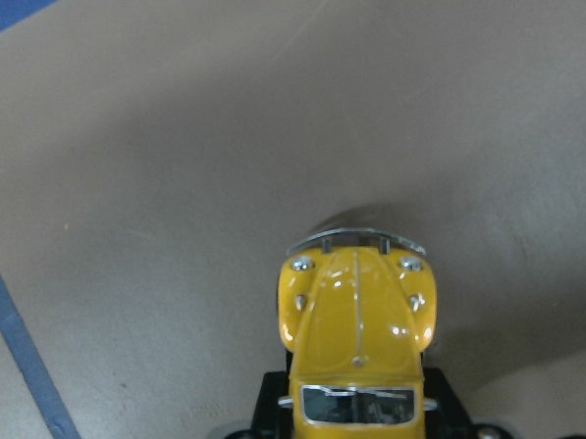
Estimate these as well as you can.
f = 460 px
Question: Give the straight-line distance between the yellow beetle car at (355, 343) and the tool tip. Reply in plain English.
Answer: That's about 1.9 inches.

